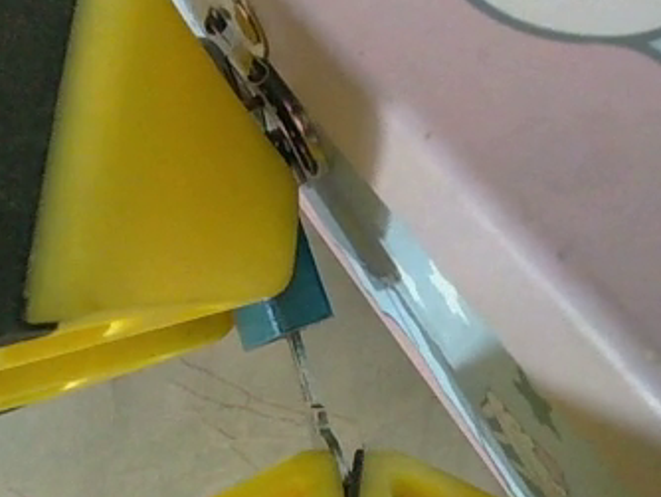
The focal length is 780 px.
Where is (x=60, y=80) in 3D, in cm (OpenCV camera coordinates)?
(-2.1, -1.3, 6.1)

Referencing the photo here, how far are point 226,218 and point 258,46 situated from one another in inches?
0.75

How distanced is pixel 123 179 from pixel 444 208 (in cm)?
2.6

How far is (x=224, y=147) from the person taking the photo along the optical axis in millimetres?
76

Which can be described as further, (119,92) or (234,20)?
(234,20)

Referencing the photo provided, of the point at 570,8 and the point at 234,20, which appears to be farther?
the point at 234,20

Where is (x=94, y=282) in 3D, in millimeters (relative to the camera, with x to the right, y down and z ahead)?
(-18, 2, 59)

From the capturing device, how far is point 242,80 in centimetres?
9.2

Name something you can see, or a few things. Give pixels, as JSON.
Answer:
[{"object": "thin grey key", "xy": [315, 408]}]

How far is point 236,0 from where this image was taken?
0.080 meters

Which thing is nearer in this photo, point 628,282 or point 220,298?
point 628,282

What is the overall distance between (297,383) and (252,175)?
0.237ft

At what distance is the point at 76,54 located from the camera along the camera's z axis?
0.204 feet

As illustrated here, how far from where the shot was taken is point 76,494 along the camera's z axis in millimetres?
149

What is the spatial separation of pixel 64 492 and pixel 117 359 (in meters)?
0.071

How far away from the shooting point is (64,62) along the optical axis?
2.42 inches

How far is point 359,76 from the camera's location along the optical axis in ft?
0.200

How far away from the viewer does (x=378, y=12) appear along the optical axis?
6.3 centimetres
